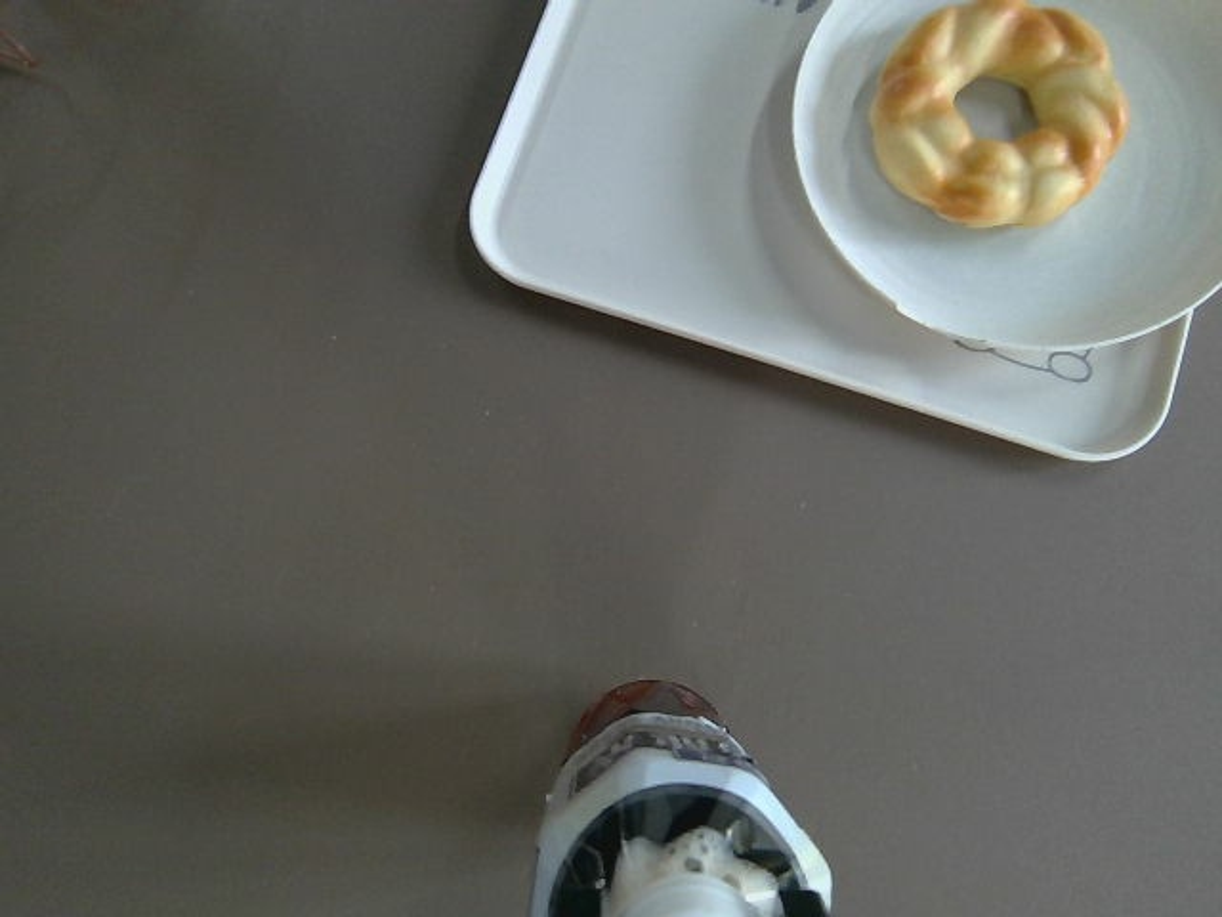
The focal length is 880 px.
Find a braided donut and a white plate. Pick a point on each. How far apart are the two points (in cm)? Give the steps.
Braided donut: at (978, 182), depth ≈ 35.9 cm
White plate: at (1093, 277), depth ≈ 37.4 cm
Difference in the image plane ≈ 6.6 cm
Depth difference = 37.4 - 35.9 = 1.5 cm
Straight-line distance = √(difference in the image plane² + depth difference²) = √(6.6² + 1.5²) = 6.8 cm
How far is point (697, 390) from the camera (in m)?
0.382
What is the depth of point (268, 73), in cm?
41.4
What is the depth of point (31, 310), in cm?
39.8
